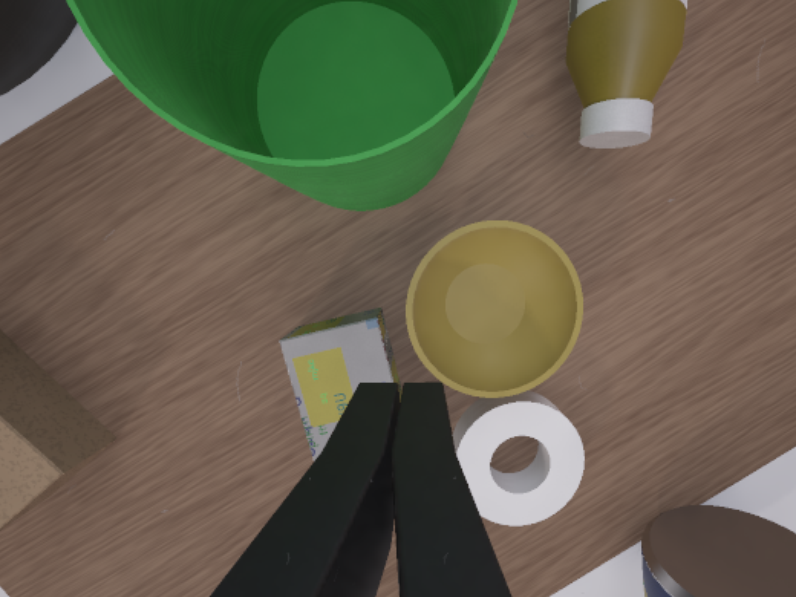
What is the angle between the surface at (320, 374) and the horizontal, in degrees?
About 0°

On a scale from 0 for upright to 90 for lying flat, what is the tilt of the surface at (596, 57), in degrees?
About 31°

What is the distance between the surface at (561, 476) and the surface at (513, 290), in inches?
About 4.0 inches

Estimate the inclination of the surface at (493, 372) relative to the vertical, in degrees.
About 37°

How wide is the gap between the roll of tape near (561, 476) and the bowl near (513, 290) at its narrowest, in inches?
About 0.4 inches

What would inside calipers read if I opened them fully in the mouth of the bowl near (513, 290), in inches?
About 3.0 inches

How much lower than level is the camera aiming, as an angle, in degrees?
About 83°

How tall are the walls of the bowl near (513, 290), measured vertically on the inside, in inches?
About 0.9 inches

